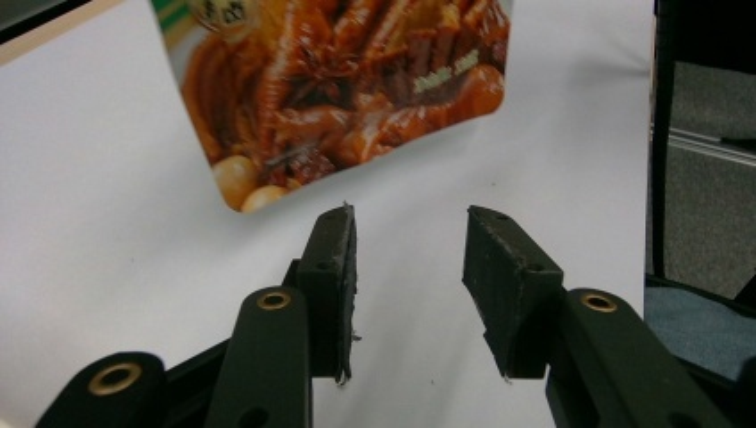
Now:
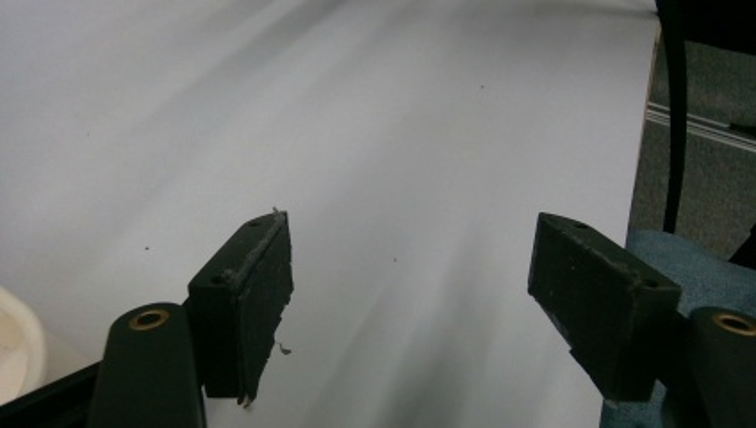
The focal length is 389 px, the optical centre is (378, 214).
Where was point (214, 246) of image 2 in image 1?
hidden
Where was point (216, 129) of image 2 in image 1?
[250, 244]
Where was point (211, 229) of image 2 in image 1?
hidden
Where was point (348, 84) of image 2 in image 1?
[368, 187]
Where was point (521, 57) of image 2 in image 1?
[527, 147]
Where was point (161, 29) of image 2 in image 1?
[186, 134]
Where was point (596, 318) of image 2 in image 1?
on the gripper
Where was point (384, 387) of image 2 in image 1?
out of view
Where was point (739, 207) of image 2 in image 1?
[737, 221]
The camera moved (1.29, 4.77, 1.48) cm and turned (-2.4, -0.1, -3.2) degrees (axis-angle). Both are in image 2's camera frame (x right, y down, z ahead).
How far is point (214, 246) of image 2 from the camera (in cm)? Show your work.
In image 1: hidden, so can't triangulate
Depth by eye ≈ 15.9 cm
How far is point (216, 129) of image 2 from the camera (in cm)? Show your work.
In image 1: (250, 244)
Lens distortion: small
With the camera's turn undone = (250, 244) rotated by (2.4, 0.1, 3.2) degrees = (250, 221)
Parallax in y = 221 − 129 = 92 px
Pixels from centre = 221 − 214 = 7 px
Depth = (focal length × move down − pixels from centre × move ahead) / parallax = (389 × 4.77 − 7 × 1.48) / 92 = (1855.53 − 10.36) / 92 = 1845.17 / 92 = 20.1 cm
